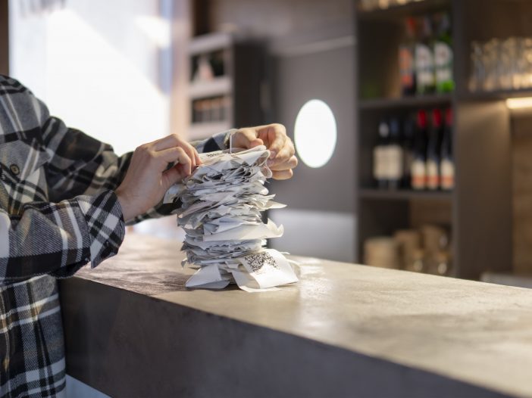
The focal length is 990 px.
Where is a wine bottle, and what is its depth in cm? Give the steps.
Pixel: (434, 151)
Edges: (432, 190), (436, 108)
Size in pixels = √((436 − 432)² + (190 − 108)²) = 82 px
Physical size ≈ 28.4 cm
Depth = focal length × physical size / size in pixels = 990 × 28.4 / 82 = 342.9 cm
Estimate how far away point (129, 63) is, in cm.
513.5
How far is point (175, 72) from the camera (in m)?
5.031
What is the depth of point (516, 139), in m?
3.368
